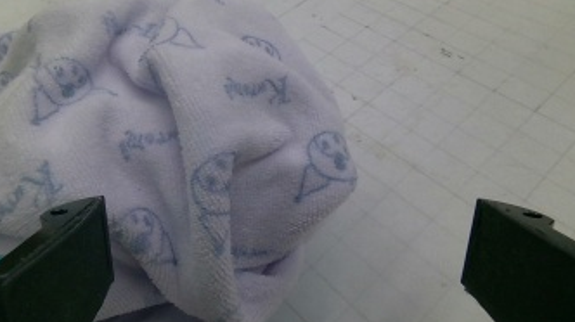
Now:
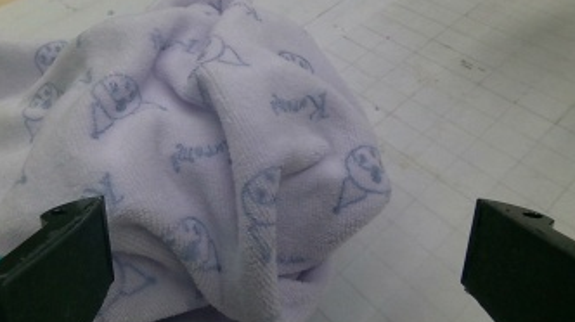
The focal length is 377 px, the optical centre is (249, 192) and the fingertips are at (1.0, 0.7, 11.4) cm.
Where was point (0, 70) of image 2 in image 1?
out of view
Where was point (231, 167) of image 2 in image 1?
[181, 153]
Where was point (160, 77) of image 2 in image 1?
[114, 62]
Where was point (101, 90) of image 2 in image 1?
[44, 75]
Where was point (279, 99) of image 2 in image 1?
[234, 82]
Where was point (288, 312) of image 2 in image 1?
[249, 307]
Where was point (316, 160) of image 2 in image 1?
[275, 146]
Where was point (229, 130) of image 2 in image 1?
[178, 115]
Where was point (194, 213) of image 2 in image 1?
[146, 204]
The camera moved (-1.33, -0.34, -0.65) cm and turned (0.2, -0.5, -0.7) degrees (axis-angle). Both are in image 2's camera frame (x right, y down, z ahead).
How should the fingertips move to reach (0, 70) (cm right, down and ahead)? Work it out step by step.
In image 1: out of view, so can't triangulate
Depth by eye ≈ 20.0 cm
Right of the camera ≈ -13.3 cm
Down from the camera ≈ -6.6 cm
From the fingertips = (right, down, depth) − fingertips = (-13.3, -6.6, 20.0) − (1.0, 0.7, 11.4) = (-14.3, -7.3, 8.6) cm
Between the fingers? no
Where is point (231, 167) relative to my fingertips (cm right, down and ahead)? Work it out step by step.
In image 1: (181, 153)
Lens distortion: small
With the camera's turn undone = (181, 153) rotated by (-0.2, 0.5, 0.7) degrees = (185, 154)
Disparity in x = 185 − 231 = -46 px
Pixels from centre = 185 − 249 = -64 px
Depth = (focal length × move right − pixels from centre × move ahead) / disparity = (377 × (-1.33) − (-64) × (-0.65)) / (-46) = (-501.41 − 41.6) / (-46) = -543.01 / (-46) = 11.8 cm
Right of the camera = (x − centre x) × depth / focal length = (231 − 249) × 11.8 / 377 = -0.6 cm
Down from the camera = (y − centre y) × depth / focal length = (167 − 192) × 11.8 / 377 = -0.8 cm
From the fingertips = (right, down, depth) − fingertips = (-0.6, -0.8, 11.8) − (1.0, 0.7, 11.4) = (-1.6, -1.5, 0.4) cm
Between the fingers? maybe
